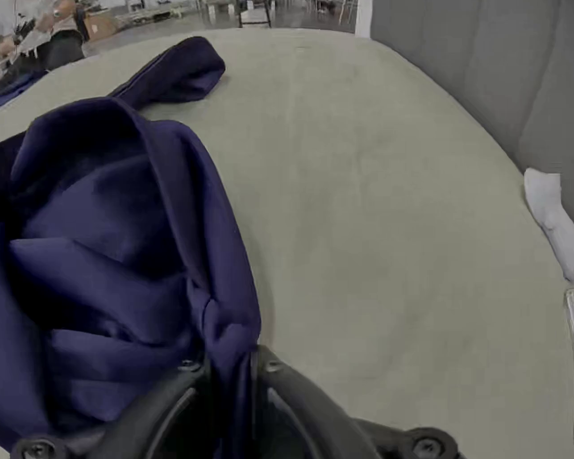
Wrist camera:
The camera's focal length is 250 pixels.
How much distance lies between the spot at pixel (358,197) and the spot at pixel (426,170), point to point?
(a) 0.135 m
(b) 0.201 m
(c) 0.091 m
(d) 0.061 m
(c) 0.091 m
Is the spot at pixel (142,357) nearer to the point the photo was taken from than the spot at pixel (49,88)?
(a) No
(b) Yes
(b) Yes
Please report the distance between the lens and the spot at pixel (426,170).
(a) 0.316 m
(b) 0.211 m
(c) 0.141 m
(b) 0.211 m
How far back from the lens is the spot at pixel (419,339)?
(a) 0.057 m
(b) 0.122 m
(b) 0.122 m
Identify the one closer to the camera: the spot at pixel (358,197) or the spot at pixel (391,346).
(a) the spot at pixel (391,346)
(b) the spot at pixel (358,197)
(a) the spot at pixel (391,346)
